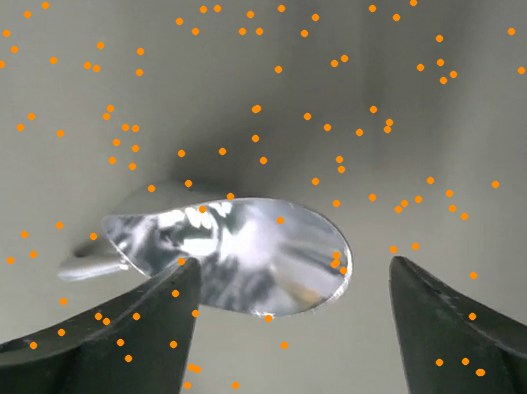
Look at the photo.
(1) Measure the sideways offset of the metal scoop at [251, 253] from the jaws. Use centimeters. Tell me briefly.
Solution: Close to 1.9 centimeters to the left.
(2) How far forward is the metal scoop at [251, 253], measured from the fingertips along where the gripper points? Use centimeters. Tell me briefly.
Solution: 2.2 centimeters ahead.
